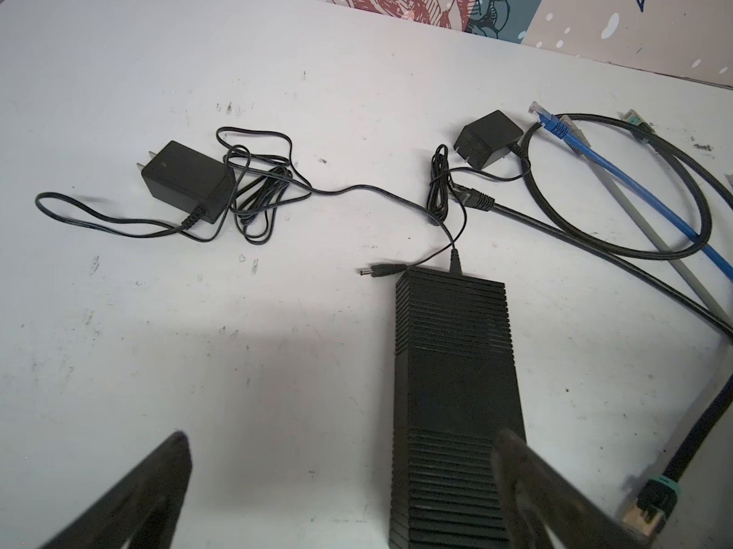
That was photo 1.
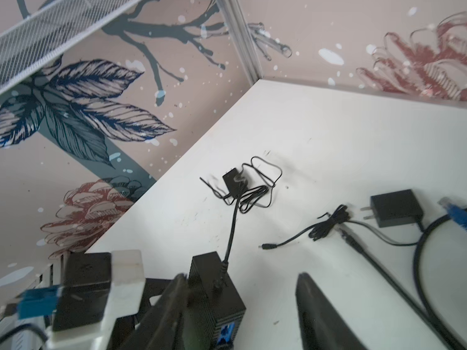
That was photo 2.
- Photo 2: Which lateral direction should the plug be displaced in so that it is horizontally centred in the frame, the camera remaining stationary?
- Left
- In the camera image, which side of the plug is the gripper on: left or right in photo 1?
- Right
